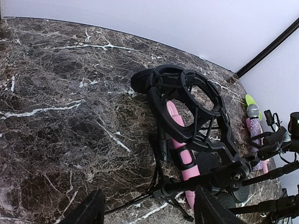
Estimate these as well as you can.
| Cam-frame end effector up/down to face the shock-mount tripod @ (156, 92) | up |
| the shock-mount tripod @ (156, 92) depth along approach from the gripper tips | 6.1 cm |
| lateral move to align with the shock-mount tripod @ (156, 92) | right 0.6 cm |
